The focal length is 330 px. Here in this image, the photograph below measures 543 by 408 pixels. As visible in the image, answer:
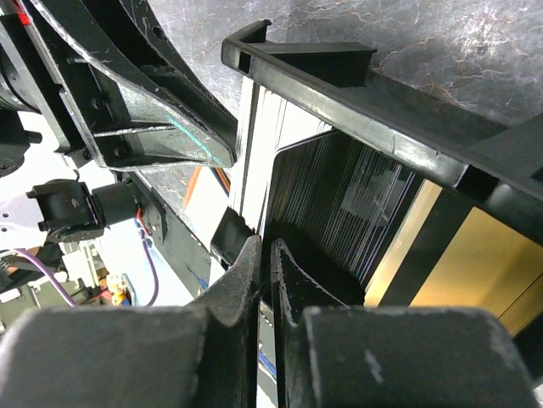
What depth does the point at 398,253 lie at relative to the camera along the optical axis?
0.127 metres

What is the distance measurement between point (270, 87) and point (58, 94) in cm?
13.7

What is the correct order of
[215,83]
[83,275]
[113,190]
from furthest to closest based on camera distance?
[83,275] > [113,190] > [215,83]

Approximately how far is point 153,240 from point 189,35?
358 millimetres

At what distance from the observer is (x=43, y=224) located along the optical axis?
425mm

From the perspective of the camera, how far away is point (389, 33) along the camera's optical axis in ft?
0.519

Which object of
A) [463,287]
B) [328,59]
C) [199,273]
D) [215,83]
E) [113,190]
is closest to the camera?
[463,287]

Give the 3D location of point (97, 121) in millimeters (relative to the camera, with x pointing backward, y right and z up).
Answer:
(-185, -97, 47)

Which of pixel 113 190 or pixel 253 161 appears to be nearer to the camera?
pixel 253 161

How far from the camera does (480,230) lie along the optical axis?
0.100 metres

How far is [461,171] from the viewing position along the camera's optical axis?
76mm

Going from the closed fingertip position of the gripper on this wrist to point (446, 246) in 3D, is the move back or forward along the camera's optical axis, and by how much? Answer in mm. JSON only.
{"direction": "back", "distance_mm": 40}

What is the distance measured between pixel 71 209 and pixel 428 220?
0.474 meters

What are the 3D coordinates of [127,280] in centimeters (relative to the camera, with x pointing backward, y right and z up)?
(-85.9, -37.0, -19.6)

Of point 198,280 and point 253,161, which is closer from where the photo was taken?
point 253,161

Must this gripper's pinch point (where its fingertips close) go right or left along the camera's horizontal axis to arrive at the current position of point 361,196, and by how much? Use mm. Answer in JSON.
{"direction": "right", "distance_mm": 45}

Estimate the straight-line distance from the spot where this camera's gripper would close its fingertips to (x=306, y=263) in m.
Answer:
0.029

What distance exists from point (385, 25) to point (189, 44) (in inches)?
7.83

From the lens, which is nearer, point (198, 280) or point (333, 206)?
point (333, 206)

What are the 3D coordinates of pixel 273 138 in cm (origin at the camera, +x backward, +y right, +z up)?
(-15.3, 0.2, 3.0)

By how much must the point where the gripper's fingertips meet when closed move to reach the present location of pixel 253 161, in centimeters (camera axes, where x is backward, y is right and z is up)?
(-2.0, -0.6, 4.0)

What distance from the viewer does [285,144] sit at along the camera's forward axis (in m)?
0.149

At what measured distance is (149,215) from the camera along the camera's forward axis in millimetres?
518

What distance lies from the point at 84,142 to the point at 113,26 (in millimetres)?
68

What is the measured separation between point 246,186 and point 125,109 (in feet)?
0.263

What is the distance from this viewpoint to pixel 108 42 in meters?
0.164

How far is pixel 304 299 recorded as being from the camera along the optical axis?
0.263 feet
